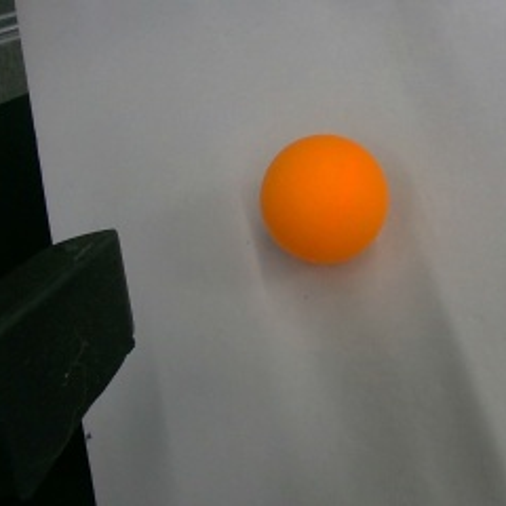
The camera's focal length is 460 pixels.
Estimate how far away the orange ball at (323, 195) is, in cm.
13.8
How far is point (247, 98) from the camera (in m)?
0.184
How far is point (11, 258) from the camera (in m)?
0.267
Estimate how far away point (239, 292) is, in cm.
15.9
